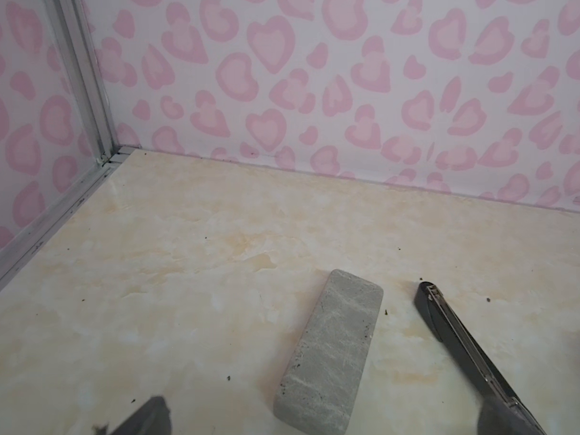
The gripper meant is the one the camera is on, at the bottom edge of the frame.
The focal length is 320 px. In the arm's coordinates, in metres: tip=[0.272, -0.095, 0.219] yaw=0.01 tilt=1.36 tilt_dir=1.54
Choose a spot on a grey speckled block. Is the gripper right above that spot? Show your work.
Grey speckled block: at (320, 380)
Spot straight below the gripper: below the image
Gap right in the image ≈ 0.031 m
Gap up in the image ≈ 0.102 m
Image right, in the arm's axes = (cos(yaw), sin(yaw)) = (cos(0.01), sin(0.01)) = (1.000, 0.010)
Image up, in the arm's axes = (-sin(yaw), cos(yaw)) = (-0.010, 1.000)
Move = gap right · image right + gap up · image up = 0.031 · (1.000, 0.010) + 0.102 · (-0.010, 1.000) = (0.030, 0.102) m
Target = tip + move = (0.272, -0.095) + (0.030, 0.102) = (0.302, 0.007) m
Length of the move = √(0.030² + 0.102²) = 0.106 m
Lined up (within 0.02 m)? 0.106 ≥ 0.02, so no
